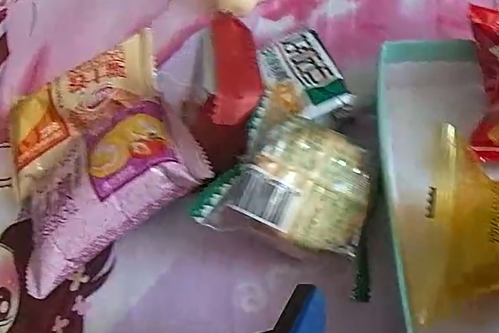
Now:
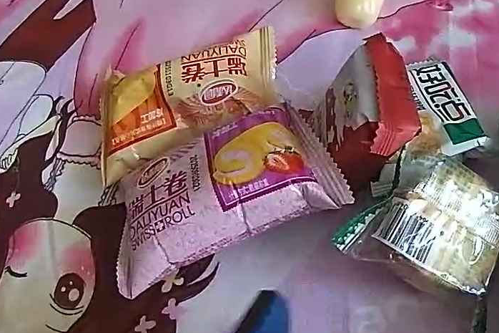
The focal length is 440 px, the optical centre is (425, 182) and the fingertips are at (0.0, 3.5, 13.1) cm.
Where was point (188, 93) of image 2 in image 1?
[75, 102]
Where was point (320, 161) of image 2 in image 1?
[184, 143]
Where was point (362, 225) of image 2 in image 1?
[218, 196]
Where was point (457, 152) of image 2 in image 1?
[320, 114]
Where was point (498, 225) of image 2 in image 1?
[362, 179]
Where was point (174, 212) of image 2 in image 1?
[61, 211]
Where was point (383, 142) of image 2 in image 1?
[228, 111]
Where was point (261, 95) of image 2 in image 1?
[139, 93]
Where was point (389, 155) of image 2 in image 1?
[242, 125]
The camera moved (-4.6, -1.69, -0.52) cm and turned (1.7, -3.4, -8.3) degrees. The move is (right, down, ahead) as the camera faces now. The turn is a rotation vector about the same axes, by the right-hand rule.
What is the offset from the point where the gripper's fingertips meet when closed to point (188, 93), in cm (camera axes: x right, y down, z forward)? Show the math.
Same point in image 1: (75, 102)
Lens distortion: too large to triangulate
Depth ≈ 18.1 cm
Right of the camera ≈ -11.1 cm
Down from the camera ≈ -4.2 cm
From the fingertips = (right, down, depth) - fingertips = (-11.1, -4.2, 18.1) - (0.0, 3.5, 13.1) = (-11.1, -7.7, 5.0) cm
Between the fingers? no
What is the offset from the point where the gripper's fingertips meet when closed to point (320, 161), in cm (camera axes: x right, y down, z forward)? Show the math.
Same point in image 1: (184, 143)
Lens distortion: too large to triangulate
Depth ≈ 17.7 cm
Right of the camera = (x - centre x) * depth / focal length = (320 - 425) * 17.7 / 440 = -4.2 cm
Down from the camera = (y - centre y) * depth / focal length = (161 - 182) * 17.7 / 440 = -0.8 cm
From the fingertips = (right, down, depth) - fingertips = (-4.2, -0.8, 17.7) - (0.0, 3.5, 13.1) = (-4.2, -4.3, 4.6) cm
Between the fingers? no
